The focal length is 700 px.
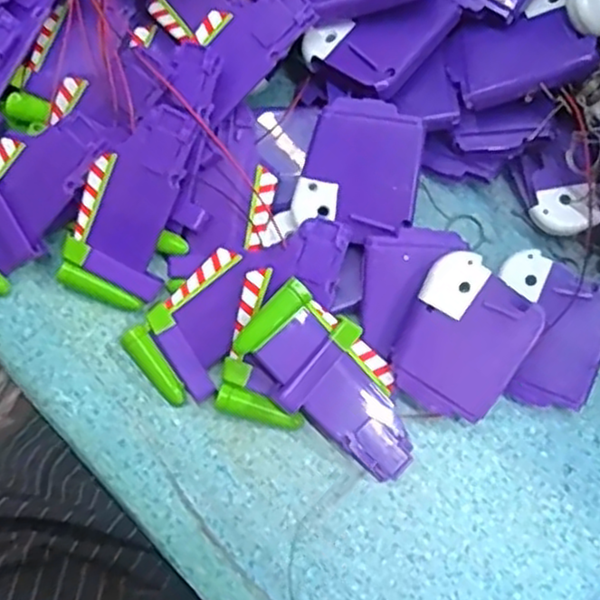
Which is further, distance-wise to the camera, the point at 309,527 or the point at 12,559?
the point at 12,559

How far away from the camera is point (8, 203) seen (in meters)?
0.307

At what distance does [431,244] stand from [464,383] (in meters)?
0.060

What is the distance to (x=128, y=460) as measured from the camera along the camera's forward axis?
0.309 meters

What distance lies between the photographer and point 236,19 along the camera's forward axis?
30.1 centimetres

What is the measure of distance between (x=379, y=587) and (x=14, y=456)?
287 millimetres

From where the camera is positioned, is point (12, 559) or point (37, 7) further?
point (12, 559)

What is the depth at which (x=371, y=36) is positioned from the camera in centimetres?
29.9

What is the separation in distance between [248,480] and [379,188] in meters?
0.137

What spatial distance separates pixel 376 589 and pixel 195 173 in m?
0.191

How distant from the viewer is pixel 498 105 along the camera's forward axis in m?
0.293

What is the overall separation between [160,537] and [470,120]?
0.222 meters

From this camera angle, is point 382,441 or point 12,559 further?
point 12,559

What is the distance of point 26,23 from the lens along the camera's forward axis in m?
0.308

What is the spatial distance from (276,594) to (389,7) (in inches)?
9.85

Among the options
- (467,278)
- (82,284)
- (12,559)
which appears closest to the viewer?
(467,278)

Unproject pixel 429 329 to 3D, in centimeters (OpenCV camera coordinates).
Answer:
(5.4, 1.2, 28.8)

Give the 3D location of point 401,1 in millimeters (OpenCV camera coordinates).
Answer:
(43, -127, 288)

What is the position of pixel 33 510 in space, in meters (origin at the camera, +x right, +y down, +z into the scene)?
(-0.152, 0.120, 0.419)

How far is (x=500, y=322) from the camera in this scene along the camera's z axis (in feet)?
0.941

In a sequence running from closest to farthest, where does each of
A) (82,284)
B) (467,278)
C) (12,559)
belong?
(467,278) < (82,284) < (12,559)

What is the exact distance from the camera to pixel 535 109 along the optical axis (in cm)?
28.9

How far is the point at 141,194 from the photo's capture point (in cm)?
29.8
